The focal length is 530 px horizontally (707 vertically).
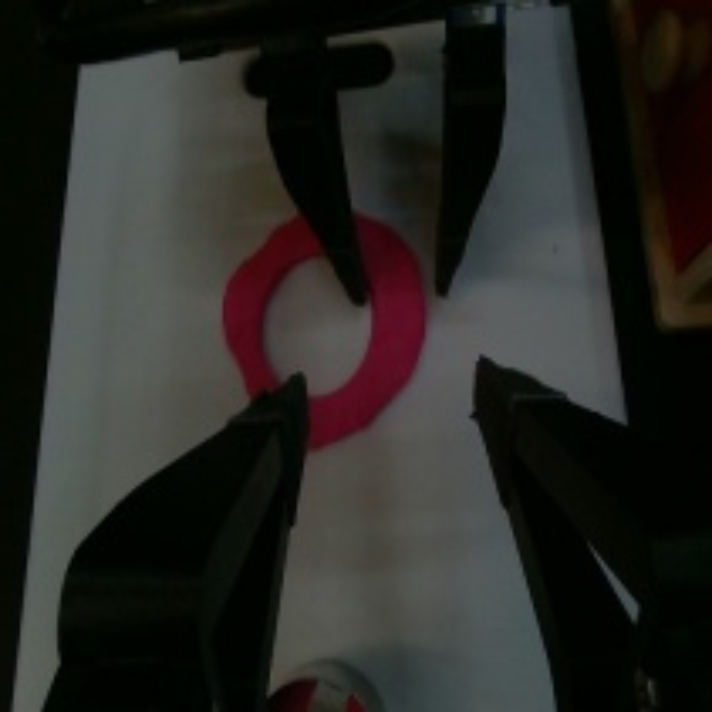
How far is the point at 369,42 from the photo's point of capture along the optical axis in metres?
0.280

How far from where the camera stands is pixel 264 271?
254 millimetres

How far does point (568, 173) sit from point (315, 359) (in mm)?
139

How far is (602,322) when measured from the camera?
0.234 metres

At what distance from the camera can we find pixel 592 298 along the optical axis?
0.775ft

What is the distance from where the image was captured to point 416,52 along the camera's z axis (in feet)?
0.906

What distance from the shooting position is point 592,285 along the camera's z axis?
238 millimetres

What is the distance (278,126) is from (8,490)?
0.182m

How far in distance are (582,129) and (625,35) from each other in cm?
4.4

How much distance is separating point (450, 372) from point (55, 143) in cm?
23.2

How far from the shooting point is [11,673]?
0.740 feet

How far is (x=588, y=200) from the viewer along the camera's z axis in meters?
0.247

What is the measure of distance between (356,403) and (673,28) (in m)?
0.171

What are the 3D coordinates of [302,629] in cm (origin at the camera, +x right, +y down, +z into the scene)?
(-2.2, 8.3, 21.8)

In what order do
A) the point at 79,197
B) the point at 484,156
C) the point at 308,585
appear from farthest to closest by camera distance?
the point at 79,197 → the point at 308,585 → the point at 484,156

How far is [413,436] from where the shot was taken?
0.231m

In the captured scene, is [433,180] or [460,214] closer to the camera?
[460,214]

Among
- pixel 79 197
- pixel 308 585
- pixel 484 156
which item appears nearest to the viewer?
pixel 484 156

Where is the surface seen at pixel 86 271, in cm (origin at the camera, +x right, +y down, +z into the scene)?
(-13.6, -3.2, 26.5)

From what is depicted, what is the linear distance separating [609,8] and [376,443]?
0.209m

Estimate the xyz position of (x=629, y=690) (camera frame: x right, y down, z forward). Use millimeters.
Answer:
(41, 37, 79)

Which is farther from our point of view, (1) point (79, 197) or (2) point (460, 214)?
(1) point (79, 197)
